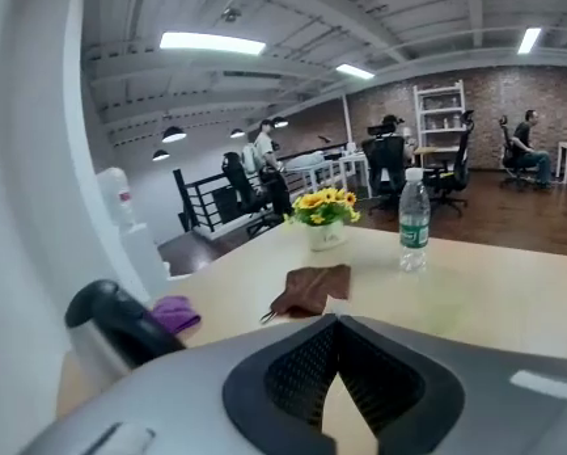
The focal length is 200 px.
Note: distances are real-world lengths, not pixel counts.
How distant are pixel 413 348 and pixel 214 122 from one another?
621.2cm

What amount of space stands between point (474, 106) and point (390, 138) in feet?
9.975

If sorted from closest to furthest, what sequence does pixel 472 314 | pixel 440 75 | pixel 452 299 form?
pixel 472 314 → pixel 452 299 → pixel 440 75

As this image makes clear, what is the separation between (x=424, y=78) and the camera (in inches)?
117.02

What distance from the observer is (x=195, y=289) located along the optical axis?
58.1 centimetres

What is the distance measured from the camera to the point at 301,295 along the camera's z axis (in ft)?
1.332

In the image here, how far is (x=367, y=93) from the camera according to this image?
406.7 centimetres

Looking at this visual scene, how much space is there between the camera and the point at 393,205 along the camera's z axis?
2557 millimetres

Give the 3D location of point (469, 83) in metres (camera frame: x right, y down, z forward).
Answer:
(3.649, -3.102, 2.360)

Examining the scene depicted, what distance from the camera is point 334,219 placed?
21.54 inches

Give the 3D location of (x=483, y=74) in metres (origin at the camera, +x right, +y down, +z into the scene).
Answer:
(3.826, -3.234, 2.043)

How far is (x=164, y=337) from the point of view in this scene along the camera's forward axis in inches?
7.93

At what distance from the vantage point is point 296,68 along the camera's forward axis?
343.2 centimetres

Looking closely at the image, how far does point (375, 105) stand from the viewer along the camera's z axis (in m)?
4.037

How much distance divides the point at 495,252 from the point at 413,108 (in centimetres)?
481.9

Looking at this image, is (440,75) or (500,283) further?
(440,75)

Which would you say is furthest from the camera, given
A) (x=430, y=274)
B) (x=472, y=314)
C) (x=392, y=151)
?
(x=392, y=151)

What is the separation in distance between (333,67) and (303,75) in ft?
2.780

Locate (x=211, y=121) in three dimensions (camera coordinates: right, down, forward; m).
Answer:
(-2.069, -2.850, 5.104)

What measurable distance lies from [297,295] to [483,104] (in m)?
5.179

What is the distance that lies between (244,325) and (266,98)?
5.709 m

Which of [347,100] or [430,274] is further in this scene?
[347,100]

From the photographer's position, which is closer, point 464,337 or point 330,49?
point 464,337
